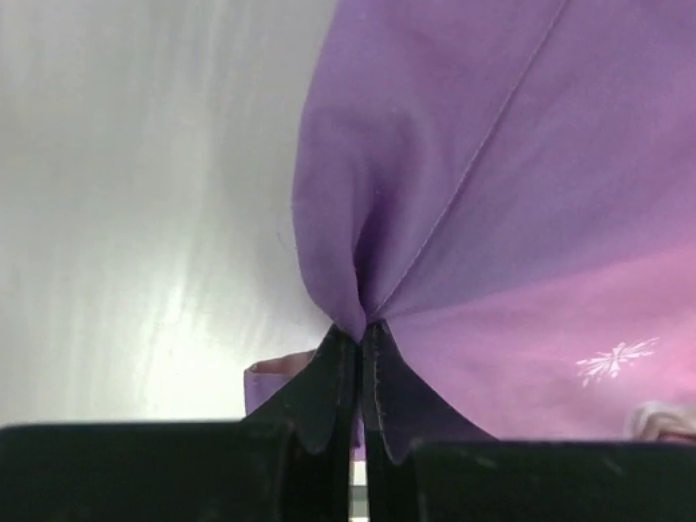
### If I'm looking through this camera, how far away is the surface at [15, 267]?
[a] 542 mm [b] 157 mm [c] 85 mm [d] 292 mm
[b]

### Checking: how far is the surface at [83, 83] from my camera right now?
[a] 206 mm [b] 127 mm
[b]

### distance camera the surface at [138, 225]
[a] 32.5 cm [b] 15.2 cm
[b]

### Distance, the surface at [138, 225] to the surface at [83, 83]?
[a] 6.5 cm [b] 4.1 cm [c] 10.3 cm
[b]

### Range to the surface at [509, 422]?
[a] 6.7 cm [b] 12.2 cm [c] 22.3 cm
[c]

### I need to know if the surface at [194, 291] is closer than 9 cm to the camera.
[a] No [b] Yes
[a]

